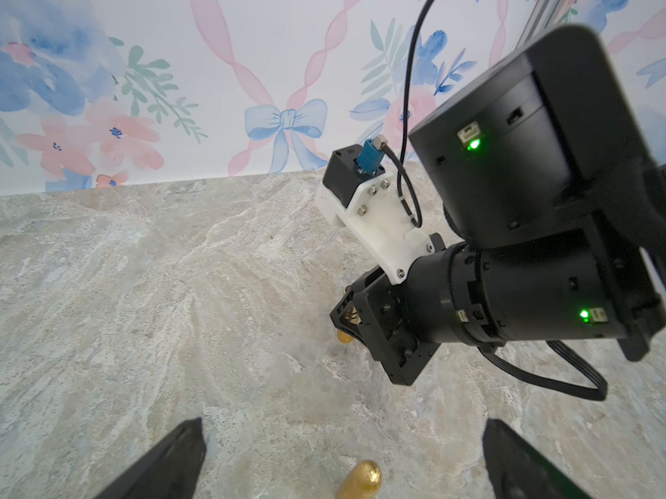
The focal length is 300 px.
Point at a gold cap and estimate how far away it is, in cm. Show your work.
Position in the image: (360, 487)
Endpoints: (345, 478), (372, 498)
Apparent size = sqrt((372 - 345)^2 + (498 - 478)^2) = 34 px
True size: about 2.0 cm
Distance from the camera = focal length * true size / apparent size = 300 * 2.0 / 34 = 17.6 cm
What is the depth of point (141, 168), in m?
0.43
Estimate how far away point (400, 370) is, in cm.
19.0
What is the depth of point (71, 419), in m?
0.22
